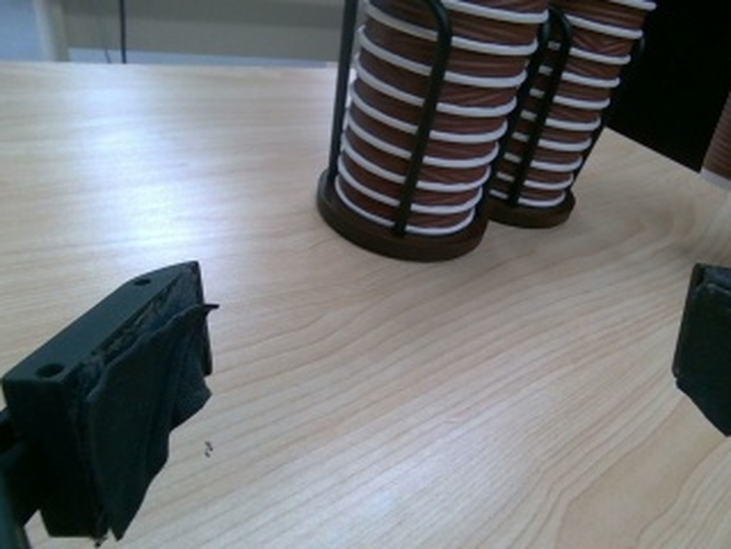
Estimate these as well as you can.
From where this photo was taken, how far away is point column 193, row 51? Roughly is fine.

1.58 meters or so.

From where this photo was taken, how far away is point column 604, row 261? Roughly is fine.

0.32 meters or so.

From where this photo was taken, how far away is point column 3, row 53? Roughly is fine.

1.89 meters or so.

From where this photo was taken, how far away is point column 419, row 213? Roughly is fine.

0.27 meters or so.

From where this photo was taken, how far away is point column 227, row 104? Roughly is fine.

0.41 meters or so.

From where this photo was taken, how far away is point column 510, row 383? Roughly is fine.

0.21 meters or so.

